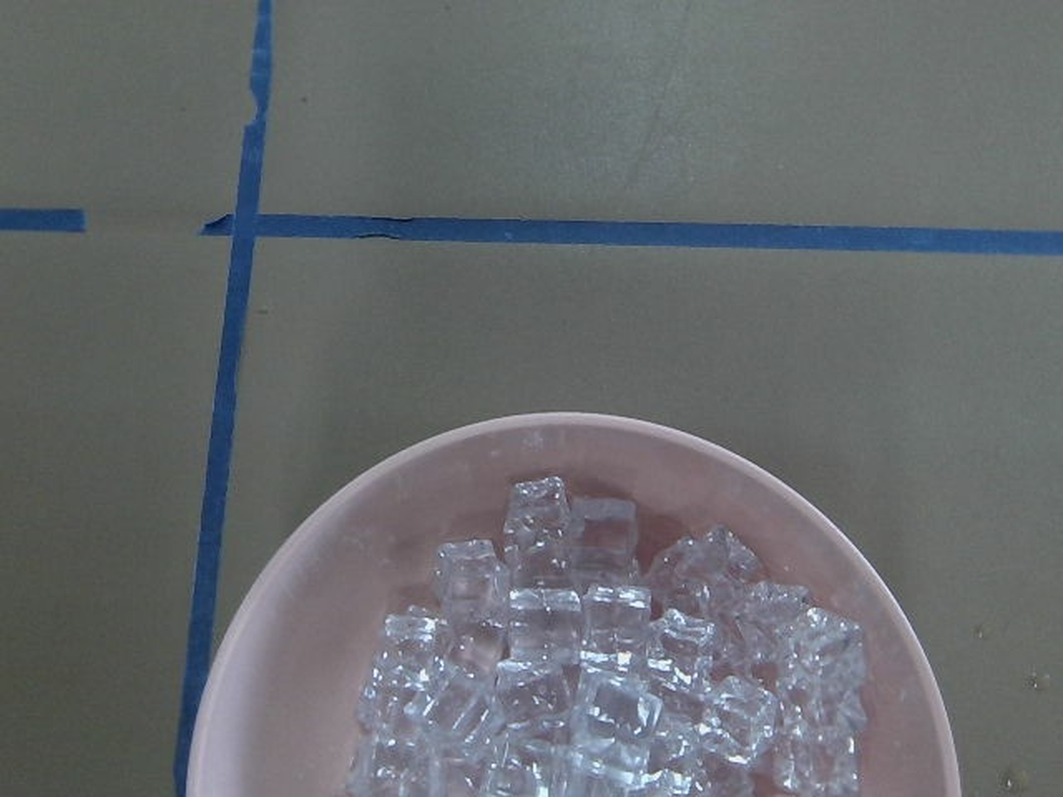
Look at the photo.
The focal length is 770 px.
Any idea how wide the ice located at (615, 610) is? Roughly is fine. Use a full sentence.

The span of the ice located at (615, 610) from edge to edge is 2 centimeters.

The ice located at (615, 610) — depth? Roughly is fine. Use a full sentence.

The scene depth at the ice located at (615, 610) is 26 centimeters.

